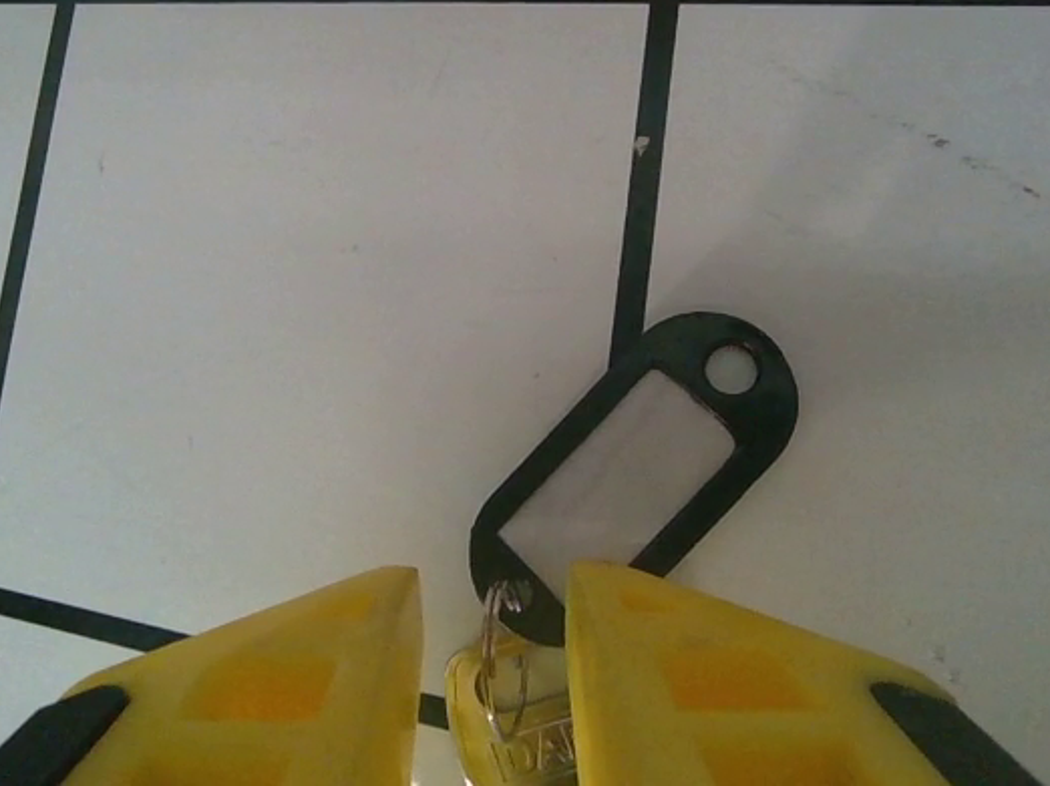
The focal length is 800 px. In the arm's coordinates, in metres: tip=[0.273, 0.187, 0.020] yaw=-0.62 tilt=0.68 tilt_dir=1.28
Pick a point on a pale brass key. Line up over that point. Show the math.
Pale brass key: at (517, 738)
Spot straight below the gripper: (511, 591)
Offset right in the picture ≈ 0.000 m
Offset up in the picture ≈ -0.017 m
Picture right, in the arm's axes = (cos(yaw), sin(yaw)) = (cos(-0.62), sin(-0.62)) = (0.814, -0.581)
Picture up, in the arm's axes = (-sin(yaw), cos(yaw)) = (0.581, 0.814)
Move = offset right · picture right + offset up · picture up = 0.000 · (0.814, -0.581) + (-0.017) · (0.581, 0.814) = (-0.010, -0.014) m
Goal = tip + move = (0.273, 0.187) + (-0.010, -0.014) = (0.263, 0.173) m
Length of the move = √((-0.010)² + (-0.014)²) = 0.017 m
Lined up before moving (within 0.02 m)? 0.017 < 0.02, so yes
